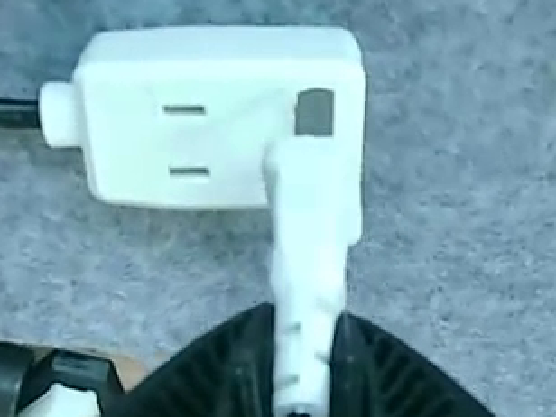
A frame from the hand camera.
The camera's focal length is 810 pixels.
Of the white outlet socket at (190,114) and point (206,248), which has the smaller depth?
The white outlet socket at (190,114)
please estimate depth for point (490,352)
0.191 m
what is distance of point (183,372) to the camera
0.111 m
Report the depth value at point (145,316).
0.187 m
